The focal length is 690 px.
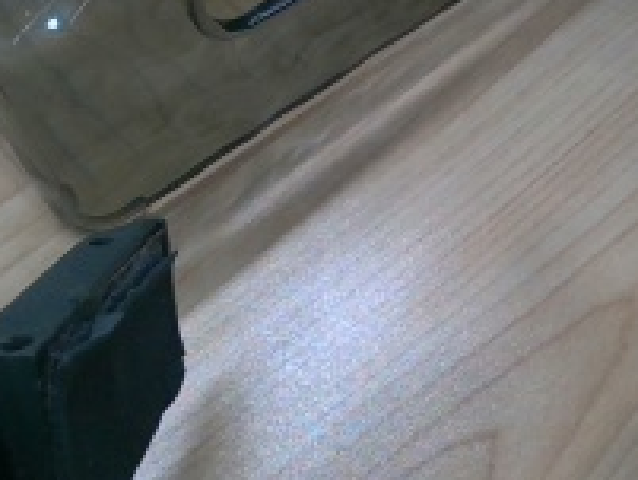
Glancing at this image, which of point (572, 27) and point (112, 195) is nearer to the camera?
point (112, 195)

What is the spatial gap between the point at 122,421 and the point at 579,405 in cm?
7.9

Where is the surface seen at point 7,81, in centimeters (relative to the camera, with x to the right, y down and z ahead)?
(-4.4, -2.2, 10.3)

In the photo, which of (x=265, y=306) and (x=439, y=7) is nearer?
(x=265, y=306)

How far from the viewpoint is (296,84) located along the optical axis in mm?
145

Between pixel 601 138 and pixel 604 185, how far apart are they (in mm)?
13

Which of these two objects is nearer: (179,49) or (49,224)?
(179,49)

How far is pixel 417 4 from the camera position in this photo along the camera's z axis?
0.512 ft

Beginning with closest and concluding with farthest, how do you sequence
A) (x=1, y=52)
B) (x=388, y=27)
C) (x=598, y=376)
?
(x=1, y=52)
(x=598, y=376)
(x=388, y=27)

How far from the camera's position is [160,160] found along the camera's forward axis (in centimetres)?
13.3

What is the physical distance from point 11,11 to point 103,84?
20 mm

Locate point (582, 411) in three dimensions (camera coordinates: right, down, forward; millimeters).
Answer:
(47, 31, 119)

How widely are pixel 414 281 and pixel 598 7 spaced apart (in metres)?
0.091

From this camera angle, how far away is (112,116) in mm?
118

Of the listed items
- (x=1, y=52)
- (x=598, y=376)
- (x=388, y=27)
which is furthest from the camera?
(x=388, y=27)

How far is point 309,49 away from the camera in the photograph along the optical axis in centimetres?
14.0

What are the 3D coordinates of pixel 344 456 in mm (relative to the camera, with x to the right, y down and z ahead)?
(5, 37, 116)

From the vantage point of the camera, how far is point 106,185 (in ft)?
0.426

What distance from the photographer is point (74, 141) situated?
0.117 metres

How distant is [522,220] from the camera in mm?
139

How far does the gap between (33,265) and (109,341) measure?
63mm

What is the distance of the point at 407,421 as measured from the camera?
11.9 centimetres

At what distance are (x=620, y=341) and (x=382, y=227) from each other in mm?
51
